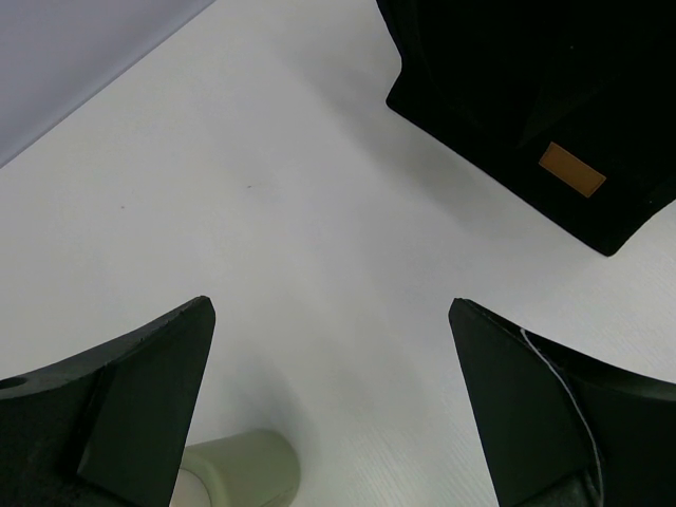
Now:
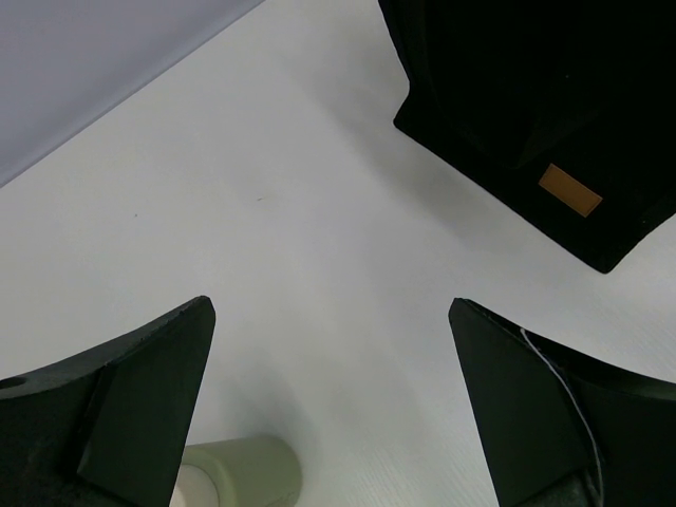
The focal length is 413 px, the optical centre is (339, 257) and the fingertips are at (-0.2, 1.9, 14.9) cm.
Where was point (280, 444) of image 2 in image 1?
[277, 439]
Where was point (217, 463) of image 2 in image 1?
[208, 465]
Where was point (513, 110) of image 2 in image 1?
[511, 86]
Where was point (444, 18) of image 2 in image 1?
out of view
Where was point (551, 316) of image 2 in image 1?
[554, 301]
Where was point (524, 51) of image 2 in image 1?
[522, 21]
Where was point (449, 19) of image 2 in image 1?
out of view
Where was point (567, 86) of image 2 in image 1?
[570, 58]
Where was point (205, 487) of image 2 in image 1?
[196, 491]
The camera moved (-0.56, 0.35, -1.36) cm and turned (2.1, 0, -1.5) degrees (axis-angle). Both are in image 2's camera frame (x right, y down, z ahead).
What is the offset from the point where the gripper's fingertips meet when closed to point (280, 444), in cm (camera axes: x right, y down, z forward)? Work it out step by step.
Match in image 1: (277, 439)
Lens distortion: small
Without the rotation = (277, 439) rotated by (-2.1, 0, 1.5) degrees = (271, 456)
Parallax in y = 456 − 444 = 12 px
Pixels from centre = 456 − 257 = 199 px
Depth = (focal length × move down − pixels from centre × move ahead) / parallax = (413 × 0.35 − 199 × (-1.36)) / 12 = (144.55 − (-270.64)) / 12 = 415.19 / 12 = 34.6 cm
Right of the camera = (x − centre x) × depth / focal length = (280 − 339) × 34.6 / 413 = -4.9 cm
Down from the camera = (y − centre y) × depth / focal length = (444 − 257) × 34.6 / 413 = 15.7 cm
Offset = (right, down, depth) − fingertips = (-4.9, 15.7, 34.6) − (-0.2, 1.9, 14.9) = (-4.7, 13.8, 19.7) cm
Would the fingertips close on that exact spot? no
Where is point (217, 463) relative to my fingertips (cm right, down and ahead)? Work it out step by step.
Match in image 1: (208, 465)
Lens distortion: small
Without the rotation = (208, 465) rotated by (-2.1, 0, 1.5) degrees = (200, 481)
Parallax in y = 481 − 463 = 18 px
Pixels from centre = 481 − 257 = 224 px
Depth = (focal length × move down − pixels from centre × move ahead) / parallax = (413 × 0.35 − 224 × (-1.36)) / 18 = (144.55 − (-304.64)) / 18 = 449.19 / 18 = 25.0 cm
Right of the camera ≈ -7.5 cm
Down from the camera ≈ 12.6 cm
Offset = (right, down, depth) − fingertips = (-7.5, 12.6, 25.0) − (-0.2, 1.9, 14.9) = (-7.3, 10.7, 10.1) cm
Would the fingertips close on that exact spot? no
